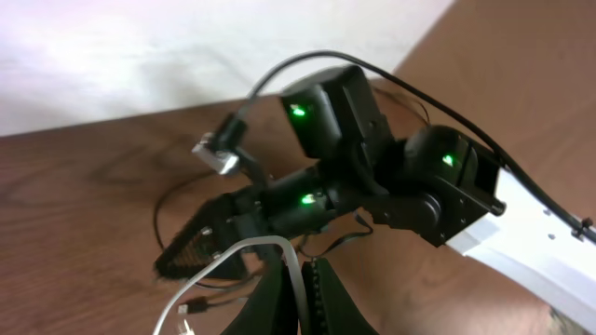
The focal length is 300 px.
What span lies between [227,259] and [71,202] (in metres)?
0.353

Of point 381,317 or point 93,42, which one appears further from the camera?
point 381,317

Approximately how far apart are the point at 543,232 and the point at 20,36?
0.552 meters

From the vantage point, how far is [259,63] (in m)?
0.620

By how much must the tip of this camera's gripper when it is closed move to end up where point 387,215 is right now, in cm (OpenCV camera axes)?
(6.8, 0.3, 13.6)

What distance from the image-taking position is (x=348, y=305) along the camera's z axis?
6.5 cm

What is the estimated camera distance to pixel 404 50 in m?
0.928

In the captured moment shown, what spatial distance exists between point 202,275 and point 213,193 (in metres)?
0.319

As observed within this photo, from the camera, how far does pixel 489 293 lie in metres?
0.719

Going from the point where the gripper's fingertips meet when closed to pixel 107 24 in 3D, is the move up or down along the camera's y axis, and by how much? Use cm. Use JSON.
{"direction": "up", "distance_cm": 22.0}

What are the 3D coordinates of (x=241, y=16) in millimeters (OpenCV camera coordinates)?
(-96, -248, 492)

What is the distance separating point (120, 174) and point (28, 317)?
217mm

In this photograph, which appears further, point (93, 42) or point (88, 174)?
point (88, 174)

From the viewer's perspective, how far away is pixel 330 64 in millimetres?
773

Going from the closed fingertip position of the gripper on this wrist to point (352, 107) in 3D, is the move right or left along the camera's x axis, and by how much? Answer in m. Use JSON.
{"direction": "right", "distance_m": 0.039}

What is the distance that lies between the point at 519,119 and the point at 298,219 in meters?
0.786

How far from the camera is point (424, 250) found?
69.7 cm

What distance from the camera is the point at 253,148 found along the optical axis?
0.636 m

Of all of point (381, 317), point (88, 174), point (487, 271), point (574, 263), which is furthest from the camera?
point (487, 271)

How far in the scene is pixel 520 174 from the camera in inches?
9.11

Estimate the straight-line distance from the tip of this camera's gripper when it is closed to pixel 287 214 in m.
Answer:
0.170

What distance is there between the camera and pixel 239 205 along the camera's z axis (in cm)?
24.8

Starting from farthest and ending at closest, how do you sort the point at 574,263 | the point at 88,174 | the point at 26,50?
the point at 88,174, the point at 26,50, the point at 574,263

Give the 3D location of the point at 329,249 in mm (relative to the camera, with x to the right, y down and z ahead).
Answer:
(56, 159, 588)

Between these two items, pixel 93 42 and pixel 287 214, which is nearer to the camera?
pixel 287 214

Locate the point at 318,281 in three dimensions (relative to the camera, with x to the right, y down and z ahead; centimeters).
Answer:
(0.4, 2.9, 7.8)

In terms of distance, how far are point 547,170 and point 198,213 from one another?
0.880 metres
